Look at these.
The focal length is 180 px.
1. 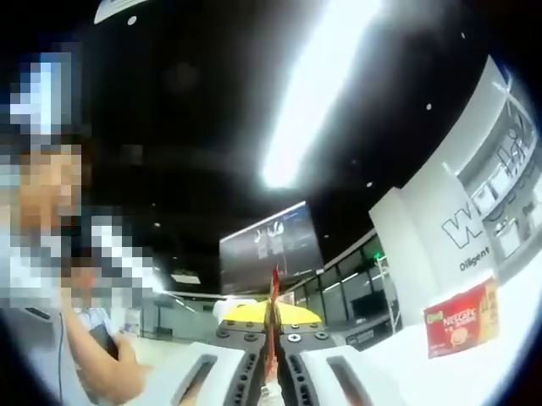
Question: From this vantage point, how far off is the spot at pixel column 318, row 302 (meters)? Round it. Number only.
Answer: 4.8

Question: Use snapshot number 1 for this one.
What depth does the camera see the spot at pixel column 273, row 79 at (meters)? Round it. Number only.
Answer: 1.3

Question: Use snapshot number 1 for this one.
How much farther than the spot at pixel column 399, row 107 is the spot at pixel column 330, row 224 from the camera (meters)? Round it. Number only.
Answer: 1.7

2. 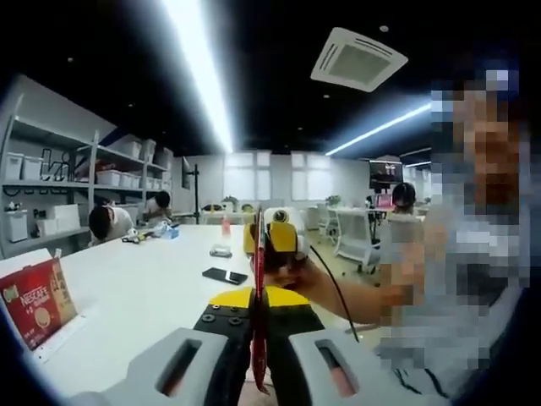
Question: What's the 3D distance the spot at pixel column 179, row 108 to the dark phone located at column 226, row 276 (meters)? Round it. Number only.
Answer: 3.1

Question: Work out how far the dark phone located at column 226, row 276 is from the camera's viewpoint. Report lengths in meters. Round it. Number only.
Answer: 0.6

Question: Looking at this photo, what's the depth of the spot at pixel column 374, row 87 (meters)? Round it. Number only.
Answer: 1.6

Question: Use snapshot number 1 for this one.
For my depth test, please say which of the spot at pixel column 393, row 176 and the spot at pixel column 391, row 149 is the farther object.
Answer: spot at pixel column 393, row 176

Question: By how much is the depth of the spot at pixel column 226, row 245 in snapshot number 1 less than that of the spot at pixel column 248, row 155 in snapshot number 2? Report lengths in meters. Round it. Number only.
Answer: 4.6

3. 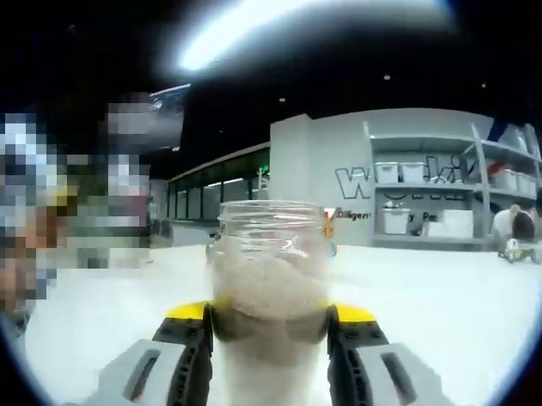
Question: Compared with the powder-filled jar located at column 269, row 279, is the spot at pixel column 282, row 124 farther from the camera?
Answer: yes

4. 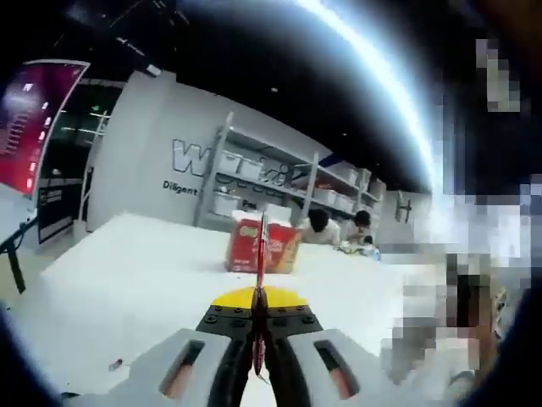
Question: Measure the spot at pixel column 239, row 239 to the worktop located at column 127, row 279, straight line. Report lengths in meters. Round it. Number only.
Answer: 0.3

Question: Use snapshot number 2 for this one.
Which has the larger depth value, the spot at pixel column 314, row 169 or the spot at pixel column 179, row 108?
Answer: spot at pixel column 314, row 169

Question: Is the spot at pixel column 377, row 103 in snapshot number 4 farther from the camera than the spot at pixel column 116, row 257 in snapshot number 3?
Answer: yes

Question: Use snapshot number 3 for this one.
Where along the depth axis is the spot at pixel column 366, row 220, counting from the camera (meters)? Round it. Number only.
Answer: 2.3

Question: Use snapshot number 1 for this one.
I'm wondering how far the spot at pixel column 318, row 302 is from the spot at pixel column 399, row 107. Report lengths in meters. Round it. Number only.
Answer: 5.2

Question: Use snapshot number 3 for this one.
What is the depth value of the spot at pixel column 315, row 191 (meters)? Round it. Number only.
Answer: 2.7

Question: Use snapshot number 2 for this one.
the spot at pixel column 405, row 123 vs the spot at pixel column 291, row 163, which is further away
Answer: spot at pixel column 291, row 163

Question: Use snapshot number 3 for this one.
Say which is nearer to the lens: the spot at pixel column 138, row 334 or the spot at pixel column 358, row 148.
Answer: spot at pixel column 138, row 334

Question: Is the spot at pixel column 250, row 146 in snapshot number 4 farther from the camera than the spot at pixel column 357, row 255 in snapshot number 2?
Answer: yes

